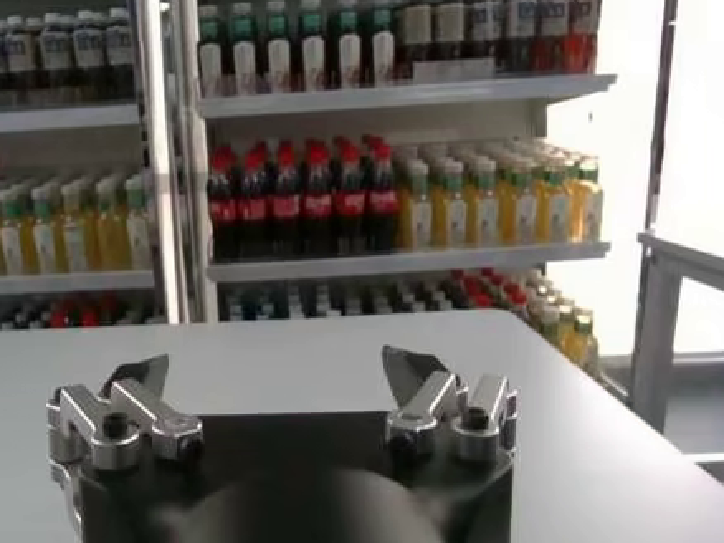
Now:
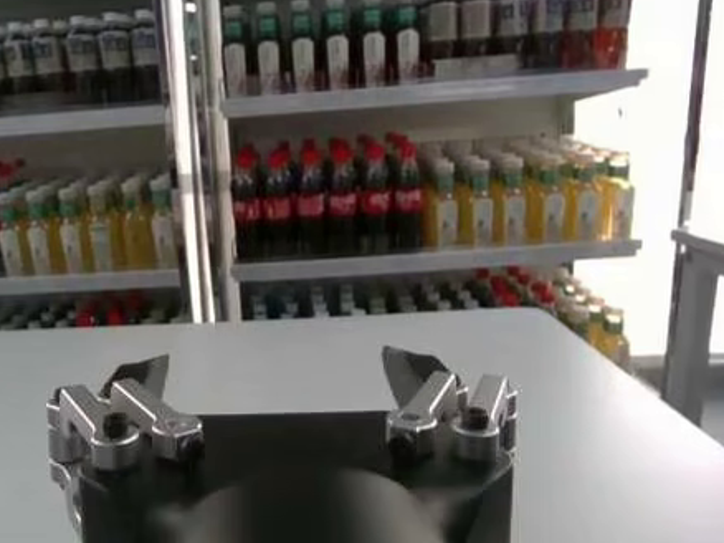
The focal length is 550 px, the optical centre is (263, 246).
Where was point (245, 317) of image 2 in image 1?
[221, 317]
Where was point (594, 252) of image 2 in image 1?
[564, 254]
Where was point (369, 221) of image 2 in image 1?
[344, 222]
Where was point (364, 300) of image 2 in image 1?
[340, 301]
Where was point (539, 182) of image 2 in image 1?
[511, 185]
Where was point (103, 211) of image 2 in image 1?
[77, 210]
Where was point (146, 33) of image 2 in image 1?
[120, 32]
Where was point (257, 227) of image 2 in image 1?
[232, 228]
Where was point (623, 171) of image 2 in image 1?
[593, 174]
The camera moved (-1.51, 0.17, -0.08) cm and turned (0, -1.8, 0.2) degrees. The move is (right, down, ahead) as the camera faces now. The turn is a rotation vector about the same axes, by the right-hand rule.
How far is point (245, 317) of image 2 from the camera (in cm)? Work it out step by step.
Match in image 1: (221, 317)
Lens distortion: small
Without the rotation = (221, 317) rotated by (0, 1.8, -0.2) degrees = (239, 317)
Disparity in x = 239 - 245 = -6 px, too small to triangulate
Estimated depth: about 136.9 cm
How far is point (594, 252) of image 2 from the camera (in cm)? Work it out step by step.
Match in image 1: (564, 254)
Lens distortion: small
Without the rotation = (564, 254) rotated by (0, 1.8, -0.2) degrees = (587, 253)
Disparity in x = 587 - 594 = -7 px, too small to triangulate
Estimated depth: about 115.5 cm
